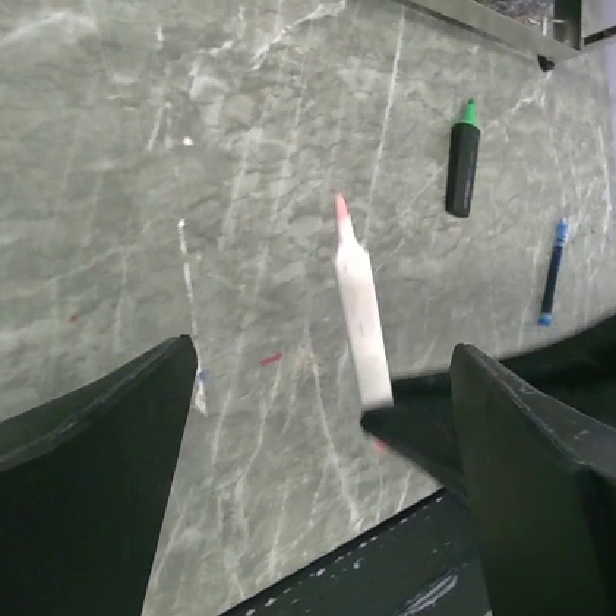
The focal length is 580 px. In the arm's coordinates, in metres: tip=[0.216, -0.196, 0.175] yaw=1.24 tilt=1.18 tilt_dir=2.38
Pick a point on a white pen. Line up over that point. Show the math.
White pen: at (351, 259)
Spot straight below the gripper: (83, 351)
Gap right in the image ≈ 0.032 m
Gap up in the image ≈ 0.031 m
Image right, in the arm's axes = (cos(yaw), sin(yaw)) = (cos(1.24), sin(1.24)) = (0.325, 0.946)
Image up, in the arm's axes = (-sin(yaw), cos(yaw)) = (-0.946, 0.325)
Move = gap right × image right + gap up × image up = 0.032 × (0.325, 0.946) + 0.031 × (-0.946, 0.325) = (-0.019, 0.040) m
Goal = tip + move = (0.216, -0.196) + (-0.019, 0.040) = (0.197, -0.156) m
Distance to move = √((-0.019)² + 0.040²) = 0.044 m
Lined up before moving (within 0.02 m)? 0.044 ≥ 0.02, so no
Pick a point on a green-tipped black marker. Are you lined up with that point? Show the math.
Green-tipped black marker: at (466, 135)
Spot straight below the gripper: (83, 351)
Gap right in the image ≈ 0.280 m
Gap up in the image ≈ 0.176 m
Image right, in the arm's axes = (cos(yaw), sin(yaw)) = (cos(1.24), sin(1.24)) = (0.325, 0.946)
Image up, in the arm's axes = (-sin(yaw), cos(yaw)) = (-0.946, 0.325)
Move = gap right × image right + gap up × image up = 0.280 × (0.325, 0.946) + 0.176 × (-0.946, 0.325) = (-0.075, 0.322) m
Goal = tip + move = (0.216, -0.196) + (-0.075, 0.322) = (0.141, 0.126) m
Distance to move = √((-0.075)² + 0.322²) = 0.331 m
Lined up (within 0.02 m)? 0.331 ≥ 0.02, so no
